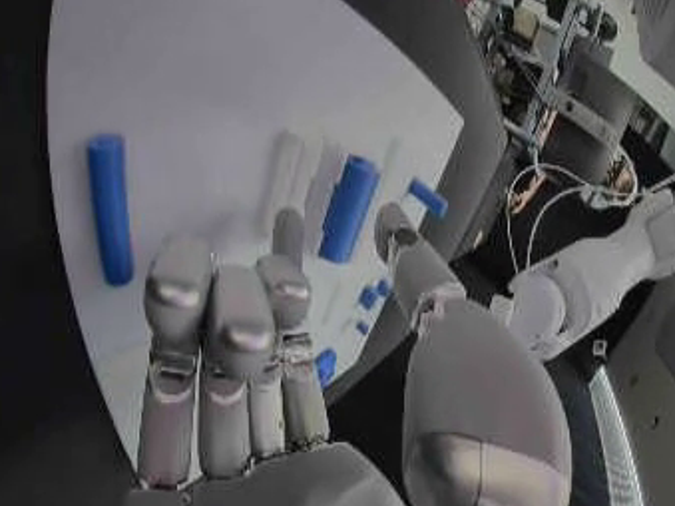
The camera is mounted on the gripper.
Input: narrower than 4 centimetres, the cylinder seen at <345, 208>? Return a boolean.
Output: true
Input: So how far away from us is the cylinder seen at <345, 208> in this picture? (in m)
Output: 0.176 metres
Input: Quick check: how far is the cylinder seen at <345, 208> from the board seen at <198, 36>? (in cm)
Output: 12.0 centimetres
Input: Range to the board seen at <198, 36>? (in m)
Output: 0.082 metres
